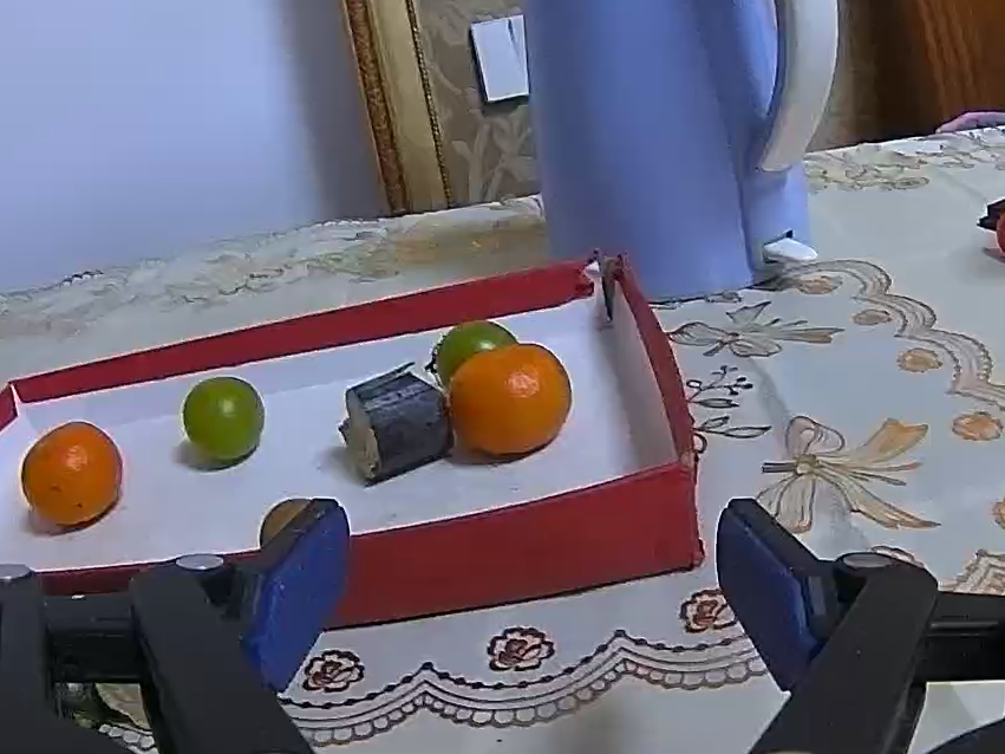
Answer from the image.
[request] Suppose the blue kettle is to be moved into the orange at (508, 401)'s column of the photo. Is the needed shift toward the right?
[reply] no
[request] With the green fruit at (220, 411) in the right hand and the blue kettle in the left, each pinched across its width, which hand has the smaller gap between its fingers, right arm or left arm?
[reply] right arm
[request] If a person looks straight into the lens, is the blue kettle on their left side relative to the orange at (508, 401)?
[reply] yes
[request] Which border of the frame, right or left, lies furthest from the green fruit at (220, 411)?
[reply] right
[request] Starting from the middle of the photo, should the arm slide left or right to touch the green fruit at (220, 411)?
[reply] left
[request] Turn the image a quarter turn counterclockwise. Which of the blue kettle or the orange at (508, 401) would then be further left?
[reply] the blue kettle
